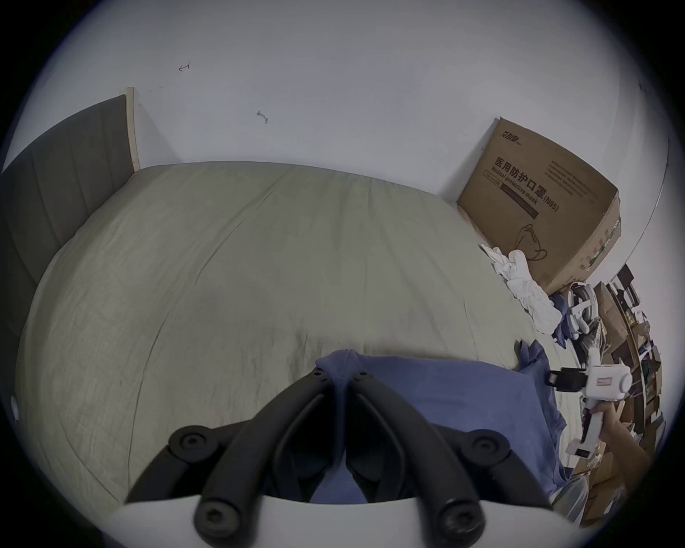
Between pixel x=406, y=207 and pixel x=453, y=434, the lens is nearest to pixel x=453, y=434.
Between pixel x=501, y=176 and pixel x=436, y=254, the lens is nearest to pixel x=436, y=254.
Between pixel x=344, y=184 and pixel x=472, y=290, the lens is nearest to pixel x=472, y=290.
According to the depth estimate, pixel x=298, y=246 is 37.2 cm from the camera.
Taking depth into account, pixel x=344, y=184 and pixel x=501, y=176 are 65.5 cm apart.
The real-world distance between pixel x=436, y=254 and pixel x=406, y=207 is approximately 22.1 cm.
